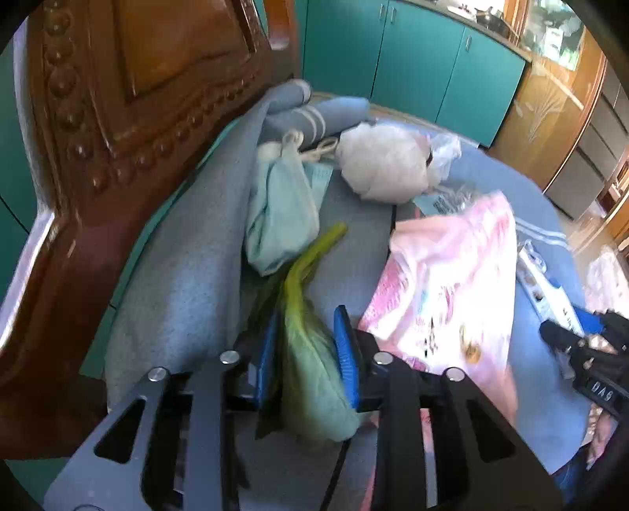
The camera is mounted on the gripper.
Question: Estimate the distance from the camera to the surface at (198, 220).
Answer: 3.5 in

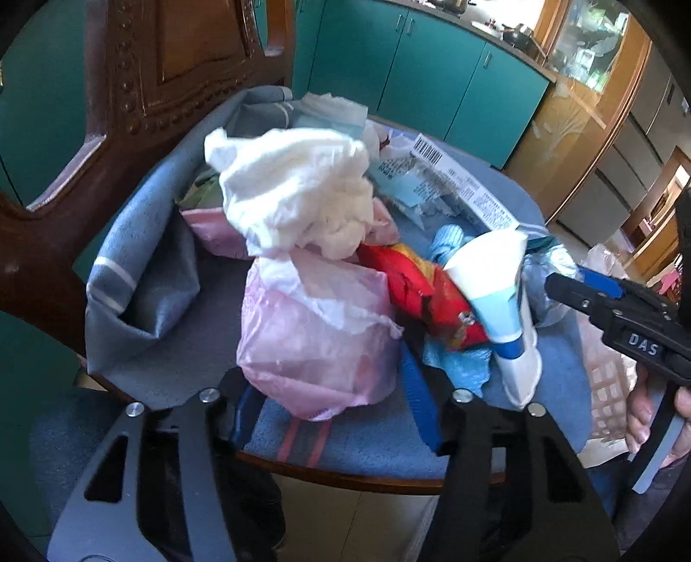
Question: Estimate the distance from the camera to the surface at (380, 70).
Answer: 42.7 in

